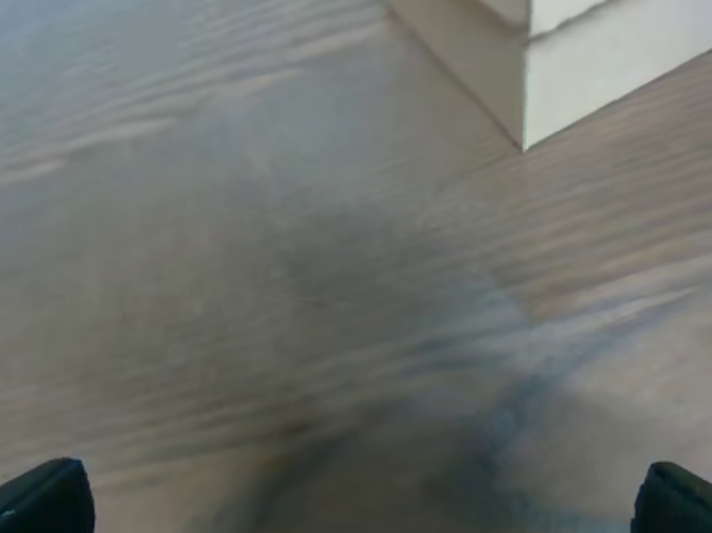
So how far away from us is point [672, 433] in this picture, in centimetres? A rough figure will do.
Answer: around 18 centimetres
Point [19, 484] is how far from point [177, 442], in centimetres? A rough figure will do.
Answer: around 14 centimetres
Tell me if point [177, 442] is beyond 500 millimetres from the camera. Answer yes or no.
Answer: no
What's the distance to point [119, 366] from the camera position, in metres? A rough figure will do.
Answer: around 0.24 metres
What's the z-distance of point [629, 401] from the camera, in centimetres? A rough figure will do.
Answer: around 19 centimetres
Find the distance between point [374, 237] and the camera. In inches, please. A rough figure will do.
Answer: around 10 inches
